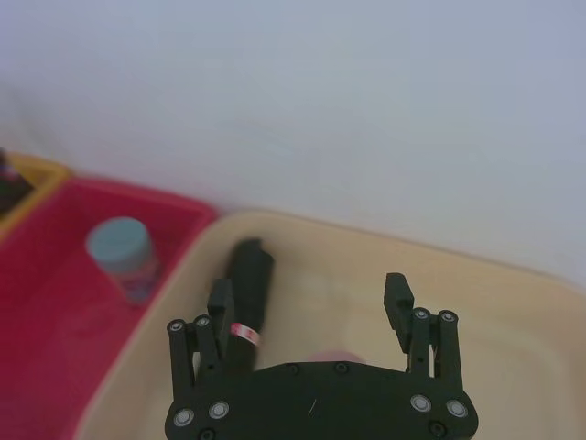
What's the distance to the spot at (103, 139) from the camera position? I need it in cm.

It's about 36.9 centimeters away.

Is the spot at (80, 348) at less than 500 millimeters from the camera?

Yes.

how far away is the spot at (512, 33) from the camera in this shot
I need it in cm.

18.8 centimeters from the camera.

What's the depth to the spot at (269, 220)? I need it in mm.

It's about 346 millimeters away.

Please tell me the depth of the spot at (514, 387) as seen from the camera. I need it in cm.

That's 30.7 centimeters.

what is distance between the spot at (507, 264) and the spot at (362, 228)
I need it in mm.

Somewhere around 125 millimeters.

